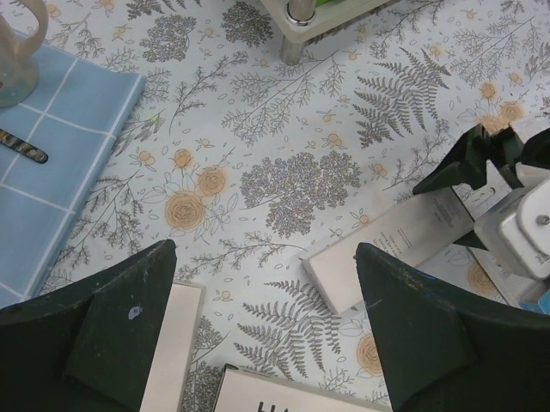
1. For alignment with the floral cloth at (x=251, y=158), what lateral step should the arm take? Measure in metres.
My estimate is 0.02 metres to the left.
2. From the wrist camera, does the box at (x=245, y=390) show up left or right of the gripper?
Looks like left.
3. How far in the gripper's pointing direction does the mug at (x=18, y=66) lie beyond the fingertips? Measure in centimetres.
Looks like 22 centimetres.
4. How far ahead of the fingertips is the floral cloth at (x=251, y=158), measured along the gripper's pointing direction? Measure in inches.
7 inches ahead.
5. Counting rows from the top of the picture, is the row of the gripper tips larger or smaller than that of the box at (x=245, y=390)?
The row number is smaller for the gripper tips.
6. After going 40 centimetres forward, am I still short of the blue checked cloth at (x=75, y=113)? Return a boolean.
false
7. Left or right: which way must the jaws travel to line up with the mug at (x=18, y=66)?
Easy: left.
